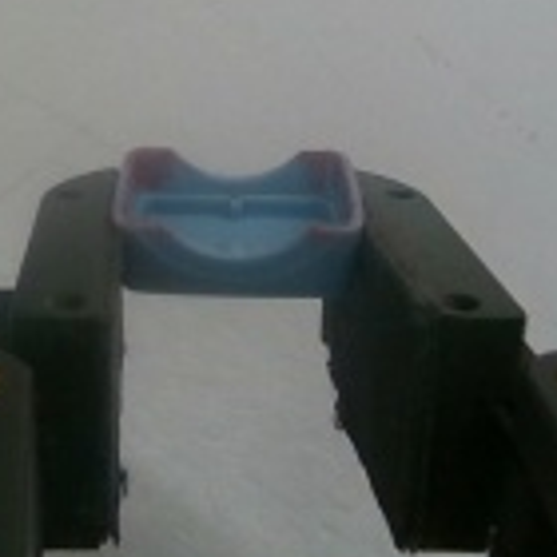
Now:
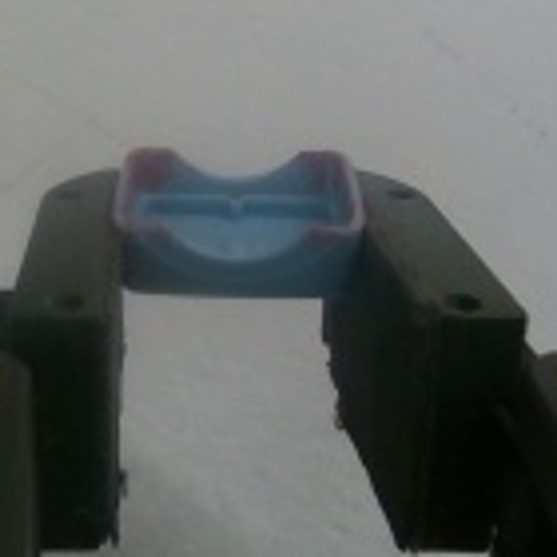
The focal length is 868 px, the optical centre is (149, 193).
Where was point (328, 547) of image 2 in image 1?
[320, 548]
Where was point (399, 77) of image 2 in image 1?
[391, 82]
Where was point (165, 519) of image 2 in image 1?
[157, 521]
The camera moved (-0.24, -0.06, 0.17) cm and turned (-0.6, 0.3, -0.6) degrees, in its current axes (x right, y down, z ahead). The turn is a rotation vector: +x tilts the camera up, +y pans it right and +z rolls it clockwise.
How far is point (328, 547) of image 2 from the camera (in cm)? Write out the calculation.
Match in image 1: (320, 548)
Lens distortion: small
Without the rotation = (320, 548) rotated by (0.6, -0.3, 0.6) degrees = (311, 539)
Shift in x = 311 - 328 = -17 px
Pixels from centre = 311 - 149 = 162 px
Depth = (focal length · move right - pixels from centre · move ahead) / shift = (868 · (-0.24) - 162 · 0.17) / (-17) = (-208.32 - 27.54) / (-17) = -235.86 / (-17) = 13.9 cm
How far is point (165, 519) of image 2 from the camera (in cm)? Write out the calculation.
Match in image 1: (157, 521)
Lens distortion: small
Without the rotation = (157, 521) rotated by (0.6, -0.3, 0.6) degrees = (149, 511)
Shift in x = 149 - 165 = -16 px
Pixels from centre = 149 - 149 = 0 px
Depth = (focal length · move right - pixels from centre · move ahead) / shift = (868 · (-0.24) - 0 · 0.17) / (-16) = (-208.32 - 0) / (-16) = -208.32 / (-16) = 13.0 cm
